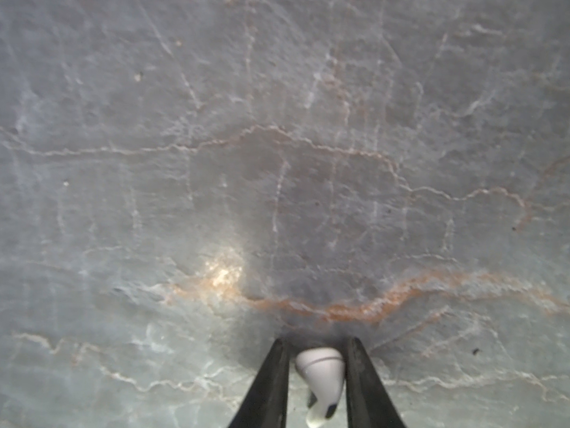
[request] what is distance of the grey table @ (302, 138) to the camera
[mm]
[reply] 80
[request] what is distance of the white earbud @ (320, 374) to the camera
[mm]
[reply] 93
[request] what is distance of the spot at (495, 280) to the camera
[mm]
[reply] 84
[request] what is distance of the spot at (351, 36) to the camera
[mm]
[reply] 72
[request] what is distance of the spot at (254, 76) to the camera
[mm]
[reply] 78
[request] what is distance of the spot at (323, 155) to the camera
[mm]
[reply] 81
